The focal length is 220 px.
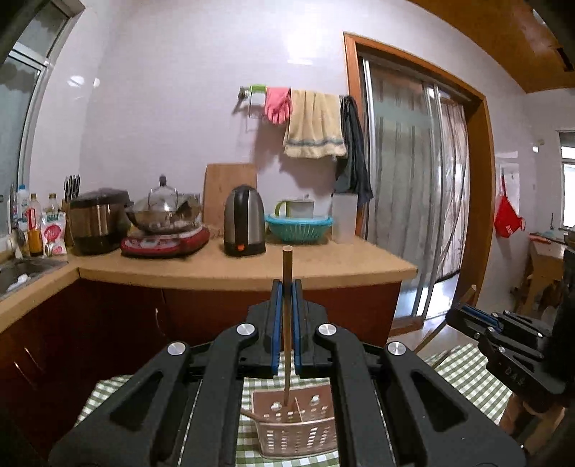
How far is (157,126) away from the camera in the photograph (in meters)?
0.941

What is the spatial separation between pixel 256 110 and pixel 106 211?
33.18 inches

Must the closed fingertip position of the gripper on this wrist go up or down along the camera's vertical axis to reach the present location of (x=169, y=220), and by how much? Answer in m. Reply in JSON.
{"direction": "up", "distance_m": 0.074}

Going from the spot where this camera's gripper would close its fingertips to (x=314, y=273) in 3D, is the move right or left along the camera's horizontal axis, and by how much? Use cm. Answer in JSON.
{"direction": "right", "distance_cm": 7.3}

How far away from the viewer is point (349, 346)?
0.069 m

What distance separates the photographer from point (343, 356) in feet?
0.212

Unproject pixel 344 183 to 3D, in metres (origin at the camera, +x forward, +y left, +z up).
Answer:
(1.030, -0.275, 0.233)

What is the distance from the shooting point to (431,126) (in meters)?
1.262

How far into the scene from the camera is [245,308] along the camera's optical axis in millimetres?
574

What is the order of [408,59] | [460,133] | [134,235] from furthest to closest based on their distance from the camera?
[460,133]
[408,59]
[134,235]

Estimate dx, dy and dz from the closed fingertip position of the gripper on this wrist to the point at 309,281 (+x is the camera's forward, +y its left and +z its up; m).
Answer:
(0.436, -0.060, -0.093)

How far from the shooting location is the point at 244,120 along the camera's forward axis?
1.005 metres

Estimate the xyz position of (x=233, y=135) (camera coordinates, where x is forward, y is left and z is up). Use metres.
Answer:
(1.012, 0.270, 0.483)

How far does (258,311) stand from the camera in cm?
9.6

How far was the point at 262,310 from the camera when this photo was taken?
0.316 ft

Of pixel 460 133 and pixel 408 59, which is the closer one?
pixel 408 59

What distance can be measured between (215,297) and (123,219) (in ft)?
1.805

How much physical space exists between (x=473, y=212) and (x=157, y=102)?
2.571m

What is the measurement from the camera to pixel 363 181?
1.033 metres

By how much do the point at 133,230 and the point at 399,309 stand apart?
72.54 inches

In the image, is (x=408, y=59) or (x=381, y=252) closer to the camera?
(x=381, y=252)

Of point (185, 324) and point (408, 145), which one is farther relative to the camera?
point (408, 145)

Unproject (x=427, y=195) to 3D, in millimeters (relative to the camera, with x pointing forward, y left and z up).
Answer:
(1409, -1056, 273)

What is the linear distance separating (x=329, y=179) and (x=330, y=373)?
1.111 meters

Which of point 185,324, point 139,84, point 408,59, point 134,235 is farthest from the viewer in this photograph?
point 408,59

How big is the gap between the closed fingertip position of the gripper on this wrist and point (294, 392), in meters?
0.218

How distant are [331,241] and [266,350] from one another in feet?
3.043
